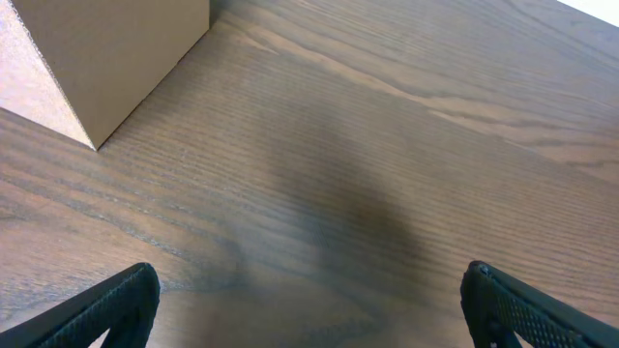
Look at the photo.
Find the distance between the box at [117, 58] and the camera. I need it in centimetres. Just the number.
16.9
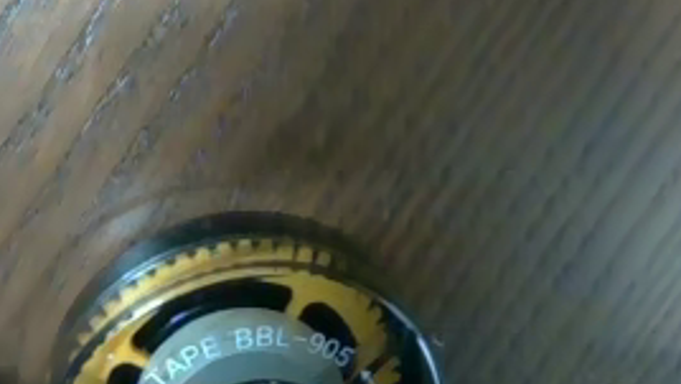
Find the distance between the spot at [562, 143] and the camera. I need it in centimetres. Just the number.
11.1
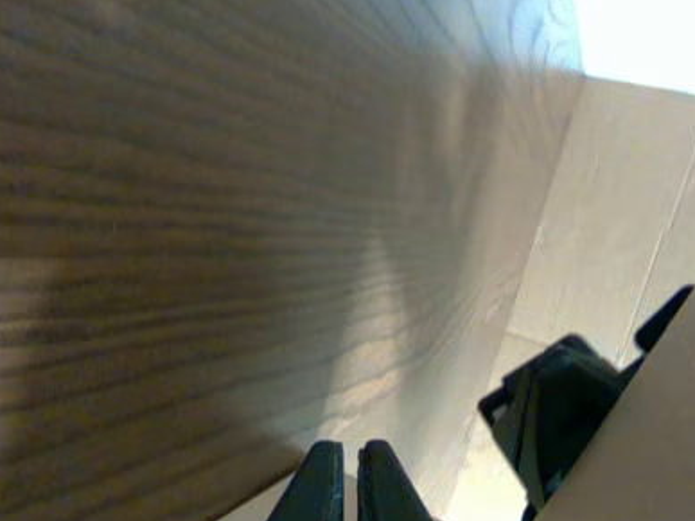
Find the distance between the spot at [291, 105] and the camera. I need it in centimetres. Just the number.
17.8
